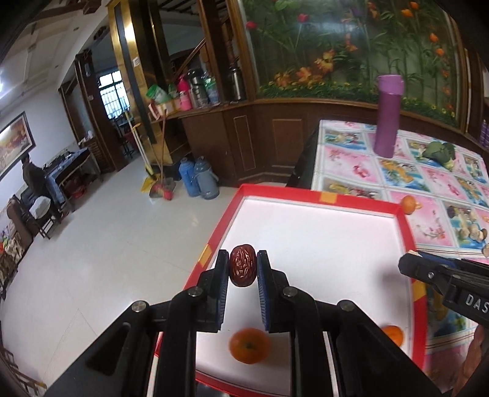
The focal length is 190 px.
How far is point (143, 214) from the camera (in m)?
1.687
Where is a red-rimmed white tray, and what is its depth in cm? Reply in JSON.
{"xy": [318, 200], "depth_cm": 26.2}
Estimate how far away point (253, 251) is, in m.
0.115
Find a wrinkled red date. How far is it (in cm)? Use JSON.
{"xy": [243, 265], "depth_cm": 10.9}
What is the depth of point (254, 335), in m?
0.130
